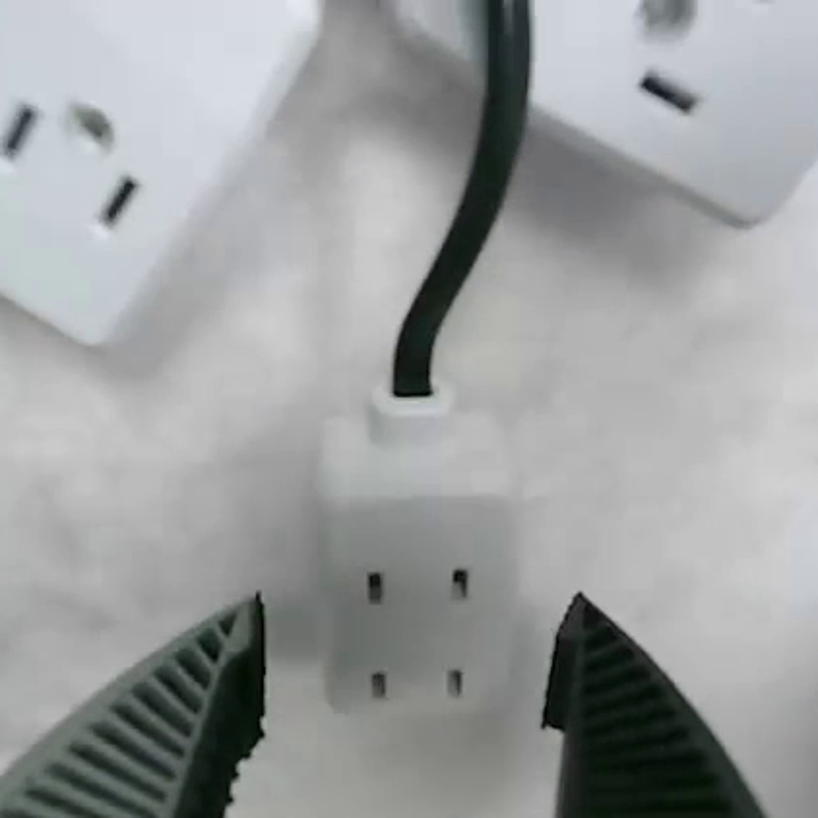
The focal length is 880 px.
Prompt: Is the white three-hole socket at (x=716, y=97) more or less of a hazard to an arm working on the left side of the view than to one on the right?
Response: less

Prompt: Which thirds line would the white three-hole socket have to cross the centre of the frame to reach: right or left?
Response: left

